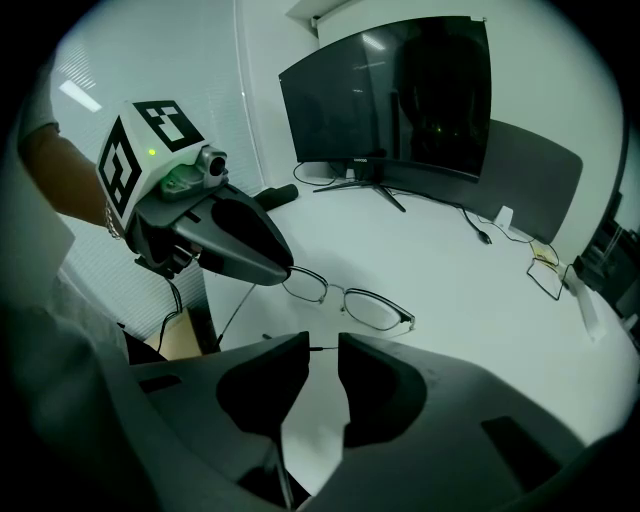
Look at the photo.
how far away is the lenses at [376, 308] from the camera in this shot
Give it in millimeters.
171
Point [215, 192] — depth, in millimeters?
127
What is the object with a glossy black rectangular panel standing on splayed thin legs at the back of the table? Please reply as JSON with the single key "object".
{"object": "computer monitor"}
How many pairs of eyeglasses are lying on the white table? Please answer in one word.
One
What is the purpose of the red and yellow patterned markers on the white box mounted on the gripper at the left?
The patterned markers on that white box are black and white, not red and yellow, and their purpose is not shown in the photo.
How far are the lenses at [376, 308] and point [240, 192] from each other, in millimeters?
212
